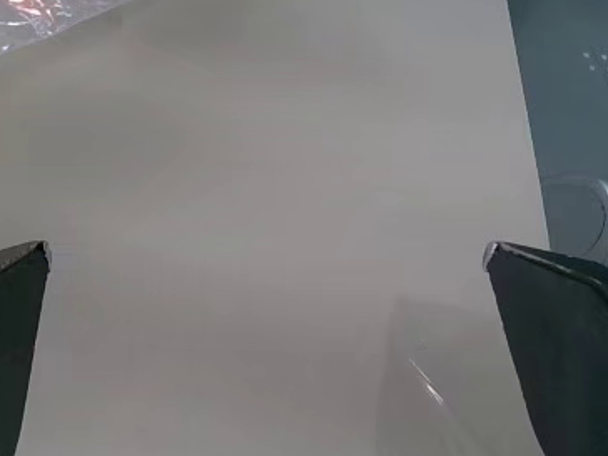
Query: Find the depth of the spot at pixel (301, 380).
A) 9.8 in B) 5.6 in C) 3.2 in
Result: B)
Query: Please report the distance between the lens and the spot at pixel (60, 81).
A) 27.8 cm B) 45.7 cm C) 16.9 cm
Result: C)
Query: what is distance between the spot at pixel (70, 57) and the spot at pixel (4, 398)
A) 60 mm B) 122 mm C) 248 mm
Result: B)
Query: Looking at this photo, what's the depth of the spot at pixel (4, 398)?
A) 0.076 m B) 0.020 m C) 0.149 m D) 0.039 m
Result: A)
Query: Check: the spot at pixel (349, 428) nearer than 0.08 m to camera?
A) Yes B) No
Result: B)
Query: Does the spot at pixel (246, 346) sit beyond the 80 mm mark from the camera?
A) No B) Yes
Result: B)
